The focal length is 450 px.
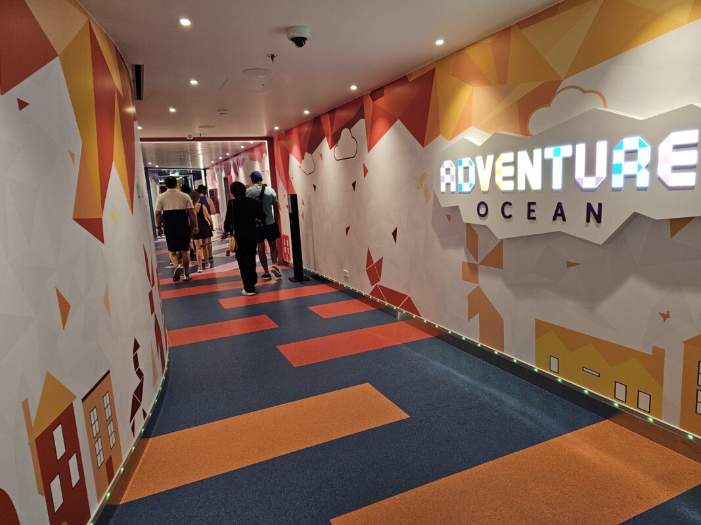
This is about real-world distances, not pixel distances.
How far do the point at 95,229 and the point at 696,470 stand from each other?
3.37 m

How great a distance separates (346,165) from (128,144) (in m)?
3.33

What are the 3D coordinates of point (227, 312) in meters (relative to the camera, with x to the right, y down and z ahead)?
(-1.60, 0.65, 5.81)

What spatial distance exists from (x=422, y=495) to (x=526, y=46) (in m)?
3.00

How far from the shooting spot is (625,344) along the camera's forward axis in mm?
2717

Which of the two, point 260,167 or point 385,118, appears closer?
point 385,118

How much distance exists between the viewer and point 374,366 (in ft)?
12.8

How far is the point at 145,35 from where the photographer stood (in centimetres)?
316

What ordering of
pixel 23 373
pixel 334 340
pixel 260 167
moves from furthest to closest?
pixel 260 167
pixel 334 340
pixel 23 373

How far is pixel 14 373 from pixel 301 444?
66.0 inches

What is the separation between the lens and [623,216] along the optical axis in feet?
8.47

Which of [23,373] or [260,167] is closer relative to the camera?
[23,373]

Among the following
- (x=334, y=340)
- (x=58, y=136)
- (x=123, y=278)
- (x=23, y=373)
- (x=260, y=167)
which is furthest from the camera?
(x=260, y=167)

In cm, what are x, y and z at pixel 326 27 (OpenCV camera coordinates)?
(-17, -168, 318)

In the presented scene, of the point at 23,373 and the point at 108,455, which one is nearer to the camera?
the point at 23,373

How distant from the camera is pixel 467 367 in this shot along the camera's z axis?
380 centimetres

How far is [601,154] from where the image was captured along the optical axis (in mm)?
2674

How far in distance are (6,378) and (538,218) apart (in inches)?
121

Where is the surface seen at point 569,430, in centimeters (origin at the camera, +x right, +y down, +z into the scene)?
(136, 105, 277)

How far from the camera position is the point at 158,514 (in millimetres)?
2217

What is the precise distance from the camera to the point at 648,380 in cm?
261

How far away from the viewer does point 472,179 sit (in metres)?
3.77

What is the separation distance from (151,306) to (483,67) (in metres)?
3.22
